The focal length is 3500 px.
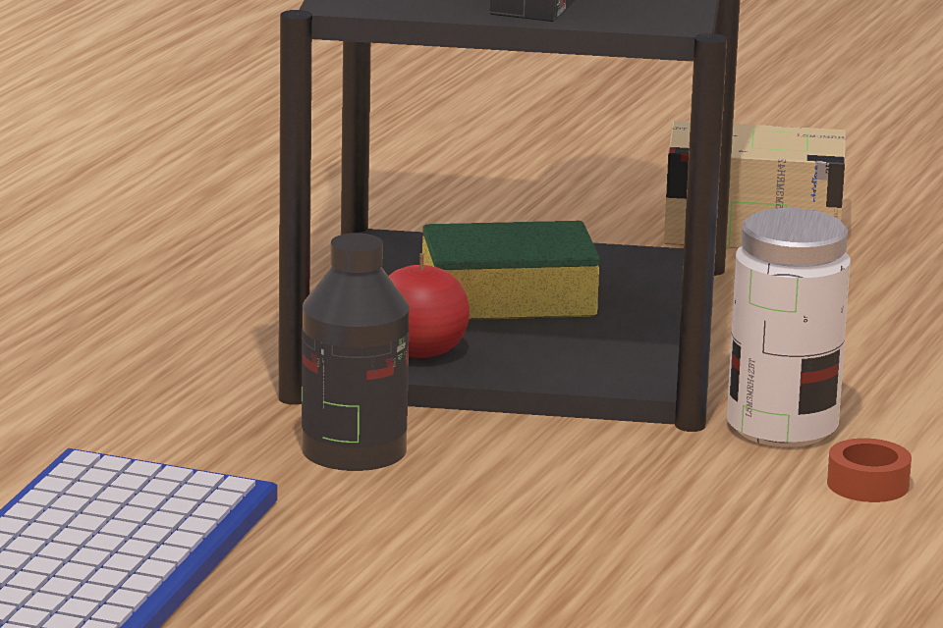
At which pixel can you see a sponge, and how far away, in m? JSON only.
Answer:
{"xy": [519, 267], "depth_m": 2.192}

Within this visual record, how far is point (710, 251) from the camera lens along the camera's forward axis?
6.713 feet

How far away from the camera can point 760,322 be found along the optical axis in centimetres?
204.0

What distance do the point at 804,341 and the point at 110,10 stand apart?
972mm

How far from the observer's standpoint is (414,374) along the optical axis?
83.48 inches

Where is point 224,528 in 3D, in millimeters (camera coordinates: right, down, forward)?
(-135, 117, 1916)

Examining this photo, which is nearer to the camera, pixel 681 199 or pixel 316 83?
pixel 681 199

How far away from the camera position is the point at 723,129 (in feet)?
7.50

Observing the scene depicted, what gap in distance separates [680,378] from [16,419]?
0.40 m

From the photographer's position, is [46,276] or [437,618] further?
[46,276]

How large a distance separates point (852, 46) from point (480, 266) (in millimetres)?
703

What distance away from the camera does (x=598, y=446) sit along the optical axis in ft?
6.77

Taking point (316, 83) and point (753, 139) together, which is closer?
point (753, 139)

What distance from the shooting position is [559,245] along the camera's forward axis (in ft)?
7.27

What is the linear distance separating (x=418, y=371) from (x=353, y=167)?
244 millimetres

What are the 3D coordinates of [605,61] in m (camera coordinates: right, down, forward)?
(0.105, -0.198, 2.746)

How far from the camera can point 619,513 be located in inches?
77.91

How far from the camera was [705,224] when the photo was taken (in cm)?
203.7
